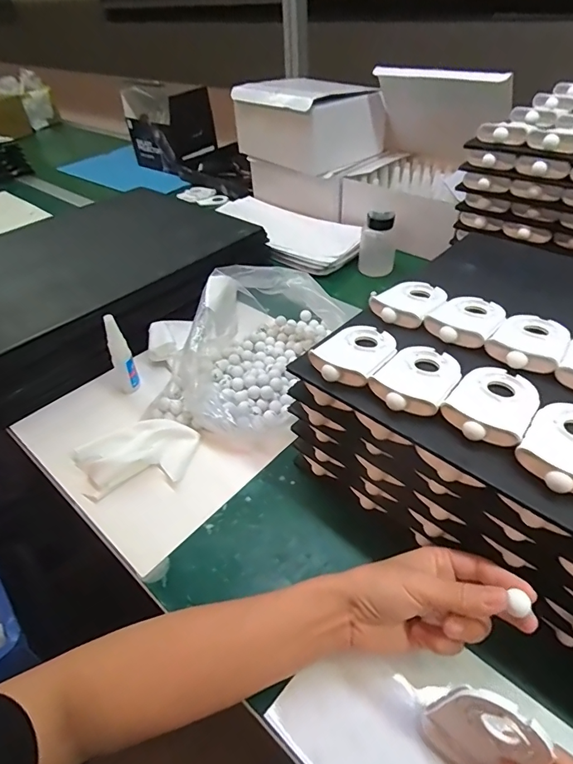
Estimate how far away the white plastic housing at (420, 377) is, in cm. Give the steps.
Opposite edges: (390, 409), (446, 353)
Physical size: about 6.6 cm
Apparent size = sqrt((446 - 390)^2 + (409 - 353)^2) = 79 px
Focal length: about 440 px
Depth = focal length * physical size / apparent size = 440 * 6.6 / 79 = 36.8 cm
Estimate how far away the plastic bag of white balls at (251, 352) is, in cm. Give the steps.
Opposite edges: (294, 269), (216, 434)
Physical size: about 23.9 cm
Apparent size = sqrt((294 - 216)^2 + (434 - 269)^2) = 183 px
Depth = focal length * physical size / apparent size = 440 * 23.9 / 183 = 57.5 cm
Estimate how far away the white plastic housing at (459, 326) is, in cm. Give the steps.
Opposite edges: (429, 313), (496, 329)
Physical size: about 6.6 cm
Apparent size = sqrt((496 - 429)^2 + (329 - 313)^2) = 69 px
Depth = focal length * physical size / apparent size = 440 * 6.6 / 69 = 42.1 cm
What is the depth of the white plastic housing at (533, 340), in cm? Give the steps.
Opposite edges: (484, 344), (569, 344)
Physical size: about 7.6 cm
Apparent size = 569 - 484 = 85 px
Depth = focal length * physical size / apparent size = 440 * 7.6 / 85 = 39.3 cm
